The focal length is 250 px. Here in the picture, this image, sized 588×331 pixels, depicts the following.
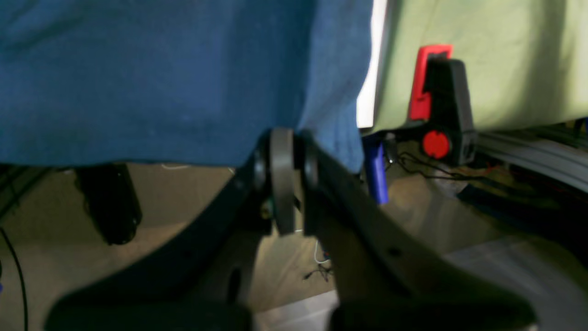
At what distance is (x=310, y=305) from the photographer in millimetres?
1351

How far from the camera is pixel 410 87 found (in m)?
0.192

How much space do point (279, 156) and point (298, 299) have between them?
145.0 centimetres

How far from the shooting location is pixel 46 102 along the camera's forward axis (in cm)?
12.3

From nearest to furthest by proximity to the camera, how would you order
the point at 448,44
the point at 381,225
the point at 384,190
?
the point at 381,225 < the point at 448,44 < the point at 384,190

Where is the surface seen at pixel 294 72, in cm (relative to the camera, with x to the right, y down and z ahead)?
(0.0, -5.0, 13.5)

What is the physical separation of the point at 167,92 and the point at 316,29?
3.33 inches

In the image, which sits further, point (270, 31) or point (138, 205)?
point (138, 205)

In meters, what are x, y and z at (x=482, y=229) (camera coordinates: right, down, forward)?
(1.352, 0.460, 1.807)

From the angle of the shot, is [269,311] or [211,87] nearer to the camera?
[211,87]

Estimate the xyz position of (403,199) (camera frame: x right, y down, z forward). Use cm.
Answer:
(59.3, 18.3, 138.1)

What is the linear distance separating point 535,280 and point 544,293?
0.294ft

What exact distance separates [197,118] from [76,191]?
2.885ft

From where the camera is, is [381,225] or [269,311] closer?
[381,225]

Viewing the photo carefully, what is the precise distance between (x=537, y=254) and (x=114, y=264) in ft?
8.244

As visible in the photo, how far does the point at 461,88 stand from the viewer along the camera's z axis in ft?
0.579

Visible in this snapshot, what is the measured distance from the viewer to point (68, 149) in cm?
13.5

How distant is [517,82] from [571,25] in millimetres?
85

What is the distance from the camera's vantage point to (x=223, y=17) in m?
0.129

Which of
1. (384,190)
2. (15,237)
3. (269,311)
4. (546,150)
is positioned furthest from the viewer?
(269,311)

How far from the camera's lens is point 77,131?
0.435 ft

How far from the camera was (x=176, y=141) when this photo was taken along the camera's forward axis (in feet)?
0.477

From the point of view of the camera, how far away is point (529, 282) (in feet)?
5.211
